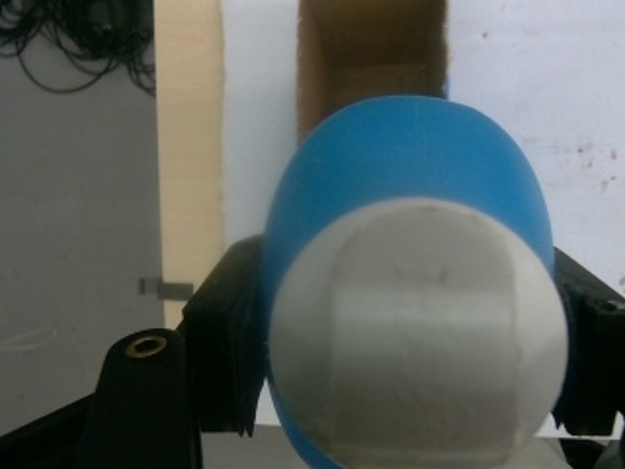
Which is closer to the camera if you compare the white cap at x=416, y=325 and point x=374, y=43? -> The white cap at x=416, y=325
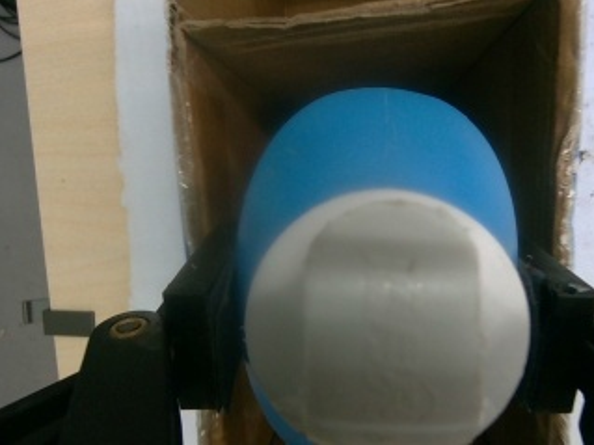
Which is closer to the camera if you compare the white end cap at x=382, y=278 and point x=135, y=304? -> The white end cap at x=382, y=278
